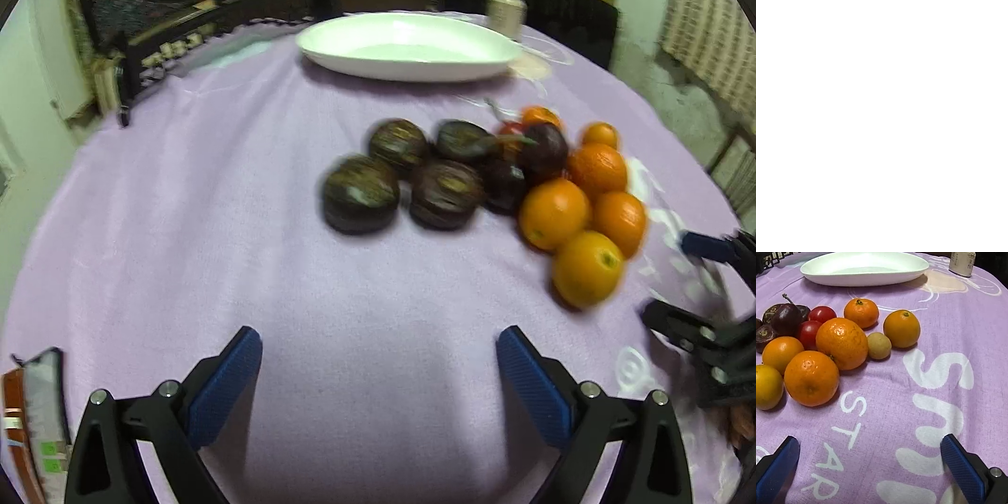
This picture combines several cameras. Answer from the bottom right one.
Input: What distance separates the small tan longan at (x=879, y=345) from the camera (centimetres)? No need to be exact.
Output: Roughly 15 centimetres
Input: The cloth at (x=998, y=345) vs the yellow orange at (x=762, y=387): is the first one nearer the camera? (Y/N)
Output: N
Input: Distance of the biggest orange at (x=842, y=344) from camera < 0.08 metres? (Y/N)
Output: N
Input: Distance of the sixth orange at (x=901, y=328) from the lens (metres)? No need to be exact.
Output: Roughly 0.15 metres
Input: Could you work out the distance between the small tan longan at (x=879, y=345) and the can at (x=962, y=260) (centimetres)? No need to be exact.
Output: Roughly 39 centimetres
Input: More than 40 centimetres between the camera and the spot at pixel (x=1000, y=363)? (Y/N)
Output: N
